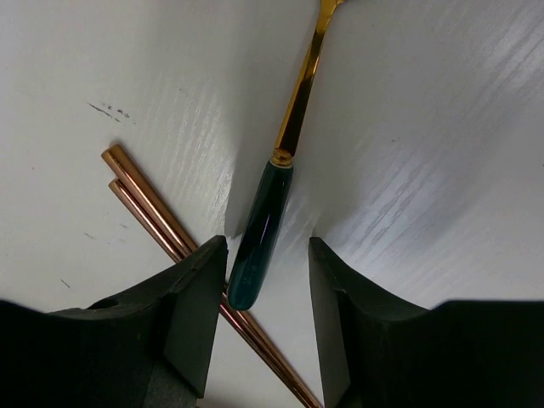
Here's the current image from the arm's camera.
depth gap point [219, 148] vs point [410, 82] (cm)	2.2
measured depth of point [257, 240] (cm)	14.2
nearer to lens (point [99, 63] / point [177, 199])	point [99, 63]
